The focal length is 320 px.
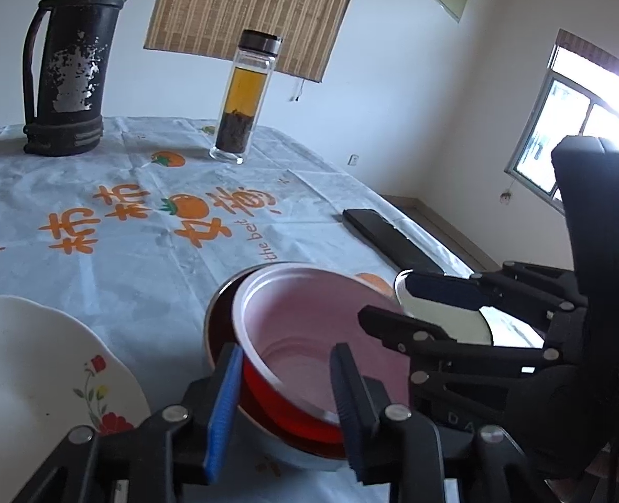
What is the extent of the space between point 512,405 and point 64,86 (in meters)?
0.522

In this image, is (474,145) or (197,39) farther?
(474,145)

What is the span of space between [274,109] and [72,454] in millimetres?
2111

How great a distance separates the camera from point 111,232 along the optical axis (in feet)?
0.825

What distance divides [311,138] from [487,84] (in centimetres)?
214.2

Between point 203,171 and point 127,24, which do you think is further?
point 127,24

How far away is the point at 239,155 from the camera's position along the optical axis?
1.646 feet

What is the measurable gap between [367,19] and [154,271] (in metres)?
2.365

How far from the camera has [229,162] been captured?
1.602 ft

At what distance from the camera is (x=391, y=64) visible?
2.174m

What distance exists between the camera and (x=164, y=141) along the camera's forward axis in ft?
1.588

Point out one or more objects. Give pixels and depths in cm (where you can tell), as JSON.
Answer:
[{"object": "white enamel bowl", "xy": [446, 312]}, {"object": "black thermos", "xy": [77, 55], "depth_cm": 27.7}, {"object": "black phone", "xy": [391, 236], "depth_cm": 44.2}, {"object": "glass tea bottle", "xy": [245, 97]}]

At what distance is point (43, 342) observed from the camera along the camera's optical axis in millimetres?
114

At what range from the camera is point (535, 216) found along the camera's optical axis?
253.2 centimetres

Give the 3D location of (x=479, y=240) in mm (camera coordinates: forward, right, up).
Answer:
(2998, 1771, 134)

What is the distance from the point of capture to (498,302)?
158 mm

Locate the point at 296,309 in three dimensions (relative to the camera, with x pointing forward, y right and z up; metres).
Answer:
(0.191, -0.007, -0.035)

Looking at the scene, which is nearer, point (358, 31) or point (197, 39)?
point (197, 39)
